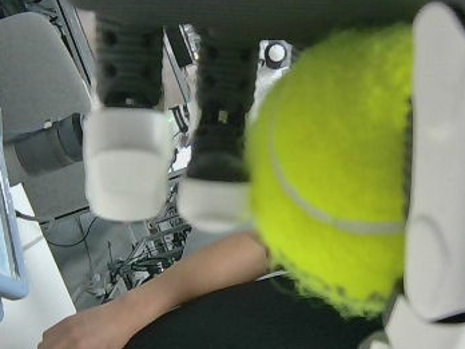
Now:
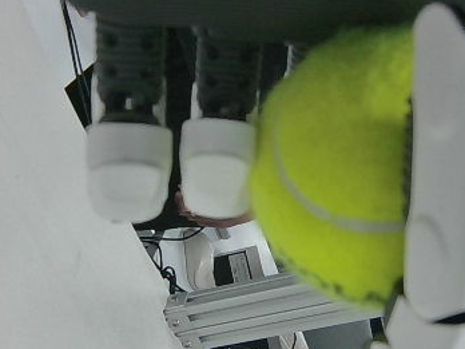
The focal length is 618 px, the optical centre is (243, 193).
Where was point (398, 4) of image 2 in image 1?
on the gripper
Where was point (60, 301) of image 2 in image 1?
out of view
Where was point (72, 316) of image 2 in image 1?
out of view
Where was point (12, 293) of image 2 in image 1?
out of view
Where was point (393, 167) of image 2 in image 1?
moved
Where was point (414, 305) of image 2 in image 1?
on the gripper
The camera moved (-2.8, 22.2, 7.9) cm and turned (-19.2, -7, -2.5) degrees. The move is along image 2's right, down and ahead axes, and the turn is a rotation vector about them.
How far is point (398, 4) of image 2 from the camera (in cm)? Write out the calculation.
Same point in image 1: it moves with the camera, so can't triangulate
Estimated depth ≈ 9.7 cm
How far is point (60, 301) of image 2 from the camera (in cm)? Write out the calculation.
Same point in image 1: out of view, so can't triangulate
Estimated depth ≈ 51.8 cm
